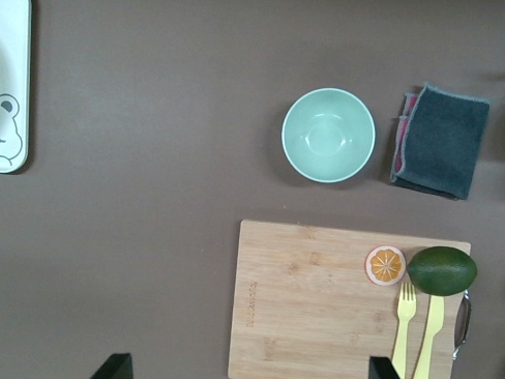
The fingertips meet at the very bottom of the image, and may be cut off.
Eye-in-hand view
Input: If we only count the gripper's forward direction, how far is the orange slice from the fingertips? Roughly is fine. Answer in a sentence.
Output: Along the tool axis, the orange slice sits beyond the tool tip by 403 millimeters.
Input: How far ahead of the fingertips is the cutting board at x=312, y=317, measured along the gripper's pointing direction? Roughly is fine. Answer in a sentence.
Output: Moving straight along its axis, the tool tip reaches the level of the cutting board after 409 millimeters.
Input: lateral offset of the cutting board from the end effector's fingertips. Roughly is fine. Answer in a sentence.
Output: The left/right displacement of the cutting board relative to the tool tip is 60 millimeters to the right.
Input: lateral offset of the orange slice from the end effector's fingertips. Roughly is fine. Answer in a sentence.
Output: With respect to the gripper tips, the lateral displacement of the orange slice is 163 millimeters to the right.
